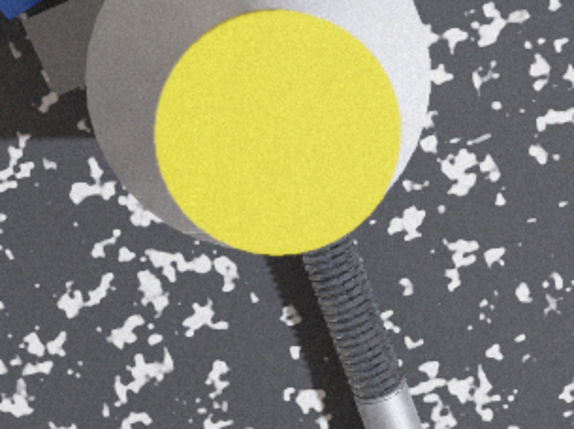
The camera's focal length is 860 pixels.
### How far does the point at x=546, y=8 lie from the point of view of this shot? Use a full sentence.
From the viewpoint of this photo, the point at x=546, y=8 is 300 mm away.

### Measure the straight-line distance from the bottle at x=258, y=85 to the bolt at x=386, y=411. Use a full sentence.
Going straight from the bottle at x=258, y=85 to the bolt at x=386, y=411 covers 224 mm.

### depth check: the block at x=66, y=38 vs the bolt at x=386, y=411, which is farther
Use a full sentence.
For the block at x=66, y=38 versus the bolt at x=386, y=411, the deeper object is the bolt.

### Check whether the point at x=138, y=38 lies at a greater depth than the bottle at x=258, y=85.
yes

### Looking at this photo, what's the depth of the point at x=495, y=104? Use a full sentence.
The depth at the point at x=495, y=104 is 307 mm.

### distance from camera to the point at x=127, y=277? Use a full sentence.
The point at x=127, y=277 appears at a camera distance of 314 mm.

